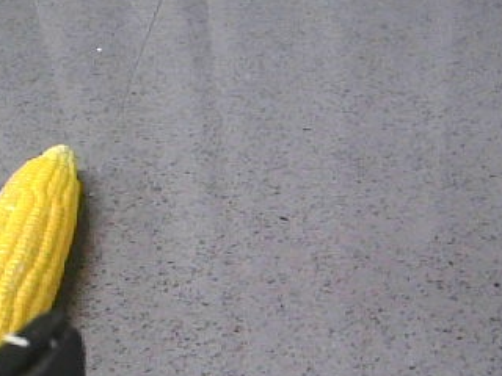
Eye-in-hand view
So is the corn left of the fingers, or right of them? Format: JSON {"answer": "left"}
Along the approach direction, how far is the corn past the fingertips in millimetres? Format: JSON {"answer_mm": 212}
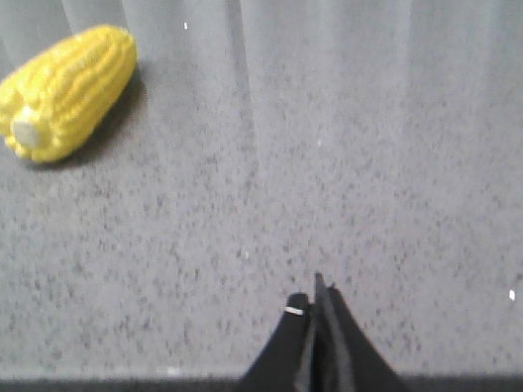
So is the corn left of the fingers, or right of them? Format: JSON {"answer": "left"}
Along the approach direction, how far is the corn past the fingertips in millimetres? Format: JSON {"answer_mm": 167}
